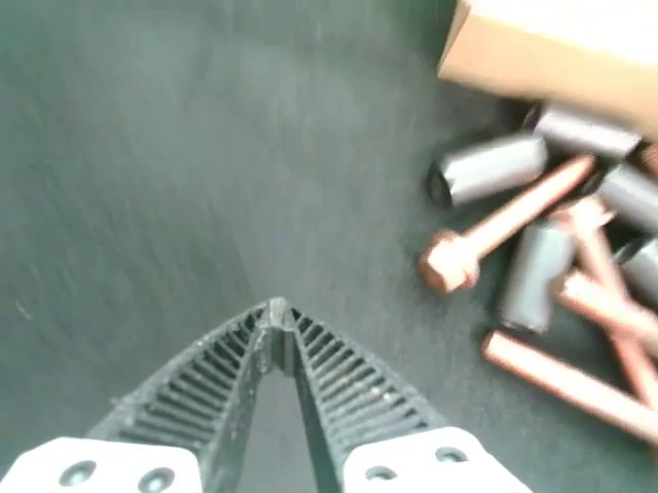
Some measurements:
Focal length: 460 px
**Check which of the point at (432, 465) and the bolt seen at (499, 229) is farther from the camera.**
the bolt seen at (499, 229)

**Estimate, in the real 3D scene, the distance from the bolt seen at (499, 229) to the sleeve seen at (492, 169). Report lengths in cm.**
2.0 cm

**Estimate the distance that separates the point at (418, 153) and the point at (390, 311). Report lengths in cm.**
5.7 cm

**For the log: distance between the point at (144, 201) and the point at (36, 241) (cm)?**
3.7 cm

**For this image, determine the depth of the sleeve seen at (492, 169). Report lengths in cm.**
15.6 cm

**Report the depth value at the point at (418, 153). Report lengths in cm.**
16.6 cm

